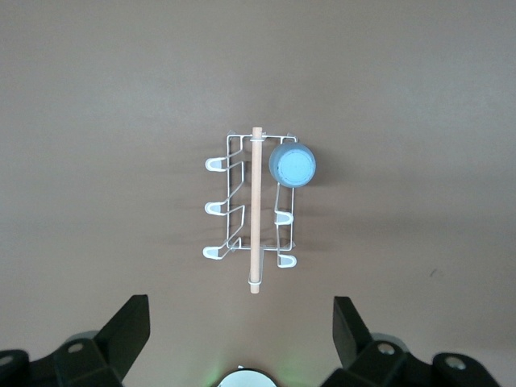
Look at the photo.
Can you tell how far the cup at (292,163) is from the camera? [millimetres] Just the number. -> 449
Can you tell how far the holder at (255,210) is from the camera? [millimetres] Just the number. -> 455
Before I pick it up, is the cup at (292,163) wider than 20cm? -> no
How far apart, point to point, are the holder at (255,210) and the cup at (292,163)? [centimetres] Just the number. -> 8.6
